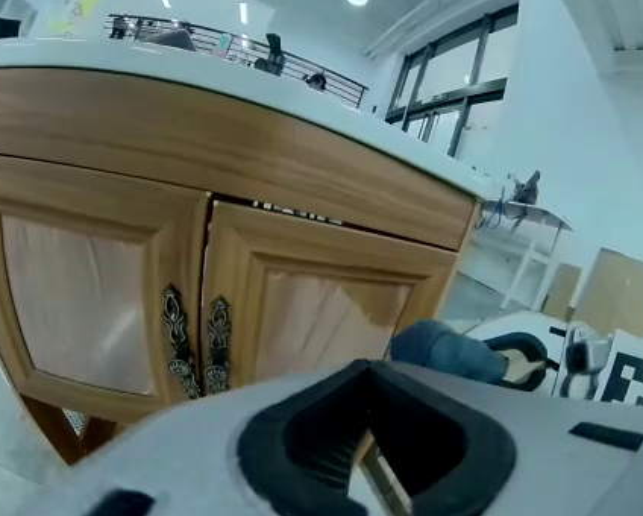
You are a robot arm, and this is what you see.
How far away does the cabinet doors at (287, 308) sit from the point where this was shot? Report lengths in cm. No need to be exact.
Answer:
23 centimetres
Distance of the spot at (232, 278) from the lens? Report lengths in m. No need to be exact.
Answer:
0.20 metres
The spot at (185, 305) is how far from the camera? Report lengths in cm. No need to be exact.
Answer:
19 centimetres
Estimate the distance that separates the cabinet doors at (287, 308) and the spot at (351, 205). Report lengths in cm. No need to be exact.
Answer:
12 centimetres
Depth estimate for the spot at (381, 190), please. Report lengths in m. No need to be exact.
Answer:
0.20 metres
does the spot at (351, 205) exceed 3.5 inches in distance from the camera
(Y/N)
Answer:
Y
